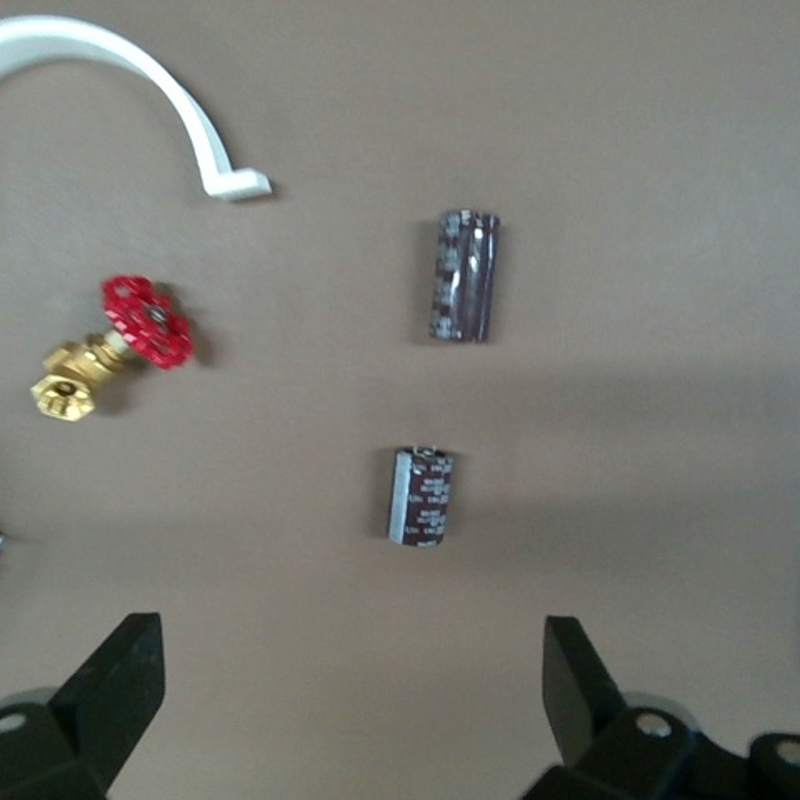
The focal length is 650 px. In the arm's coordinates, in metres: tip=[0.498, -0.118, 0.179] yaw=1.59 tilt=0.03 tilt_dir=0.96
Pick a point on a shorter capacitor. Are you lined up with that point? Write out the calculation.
Shorter capacitor: at (422, 495)
Going straight down, the gripper lands at: (367, 486)
Offset right in the picture ≈ 0.028 m
Offset up in the picture ≈ 0.000 m
Picture right, in the arm's axes = (cos(yaw), sin(yaw)) = (cos(1.59), sin(1.59)) = (-0.019, 1.000)
Picture up, in the arm's axes = (-sin(yaw), cos(yaw)) = (-1.000, -0.019)
Move = offset right × picture right + offset up × picture up = 0.028 × (-0.019, 1.000) + 0.000 × (-1.000, -0.019) = (-0.001, 0.028) m
New position = tip + move = (0.498, -0.118) + (-0.001, 0.028) = (0.497, -0.090) m
Distance to move = √((-0.001)² + 0.028²) = 0.028 m
Lined up (within 0.02 m)? 0.028 ≥ 0.02, so no
